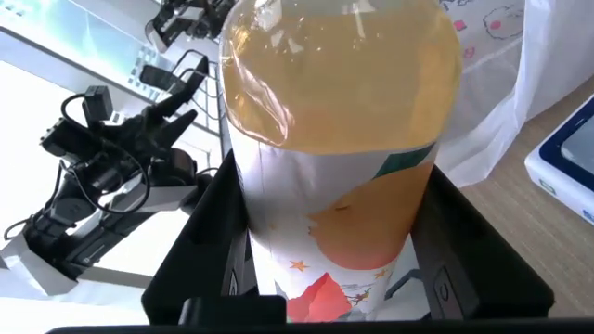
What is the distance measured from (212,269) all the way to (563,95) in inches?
17.17

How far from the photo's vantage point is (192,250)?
78 millimetres

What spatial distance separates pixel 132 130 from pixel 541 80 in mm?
550

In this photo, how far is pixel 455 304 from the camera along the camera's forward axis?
0.075m

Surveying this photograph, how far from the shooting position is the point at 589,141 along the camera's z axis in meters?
0.270

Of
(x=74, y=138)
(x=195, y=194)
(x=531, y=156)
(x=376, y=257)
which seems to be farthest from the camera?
(x=195, y=194)

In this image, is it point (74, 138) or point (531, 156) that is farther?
point (74, 138)

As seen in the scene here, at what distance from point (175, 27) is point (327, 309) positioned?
1.682 metres

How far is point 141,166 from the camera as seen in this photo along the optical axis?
483mm

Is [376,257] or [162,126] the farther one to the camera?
[162,126]

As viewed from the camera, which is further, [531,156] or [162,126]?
[162,126]

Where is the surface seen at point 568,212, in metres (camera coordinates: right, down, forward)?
(0.279, 0.047, 0.307)

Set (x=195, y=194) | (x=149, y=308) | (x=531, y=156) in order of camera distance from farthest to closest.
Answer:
(x=195, y=194) → (x=531, y=156) → (x=149, y=308)

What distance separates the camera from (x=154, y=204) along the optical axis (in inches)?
19.36

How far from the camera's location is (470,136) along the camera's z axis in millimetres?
405

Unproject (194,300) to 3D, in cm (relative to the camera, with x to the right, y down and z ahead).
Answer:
(-2.2, 2.8, 6.4)

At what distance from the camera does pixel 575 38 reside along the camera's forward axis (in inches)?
11.81

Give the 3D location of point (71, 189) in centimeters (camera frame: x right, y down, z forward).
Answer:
(-34.8, 3.4, 46.3)

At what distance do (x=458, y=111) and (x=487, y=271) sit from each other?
427mm

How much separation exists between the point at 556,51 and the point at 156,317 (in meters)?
0.402

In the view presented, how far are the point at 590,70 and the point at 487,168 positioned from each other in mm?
148

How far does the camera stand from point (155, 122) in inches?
19.93

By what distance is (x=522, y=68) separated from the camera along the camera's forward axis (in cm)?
30.1
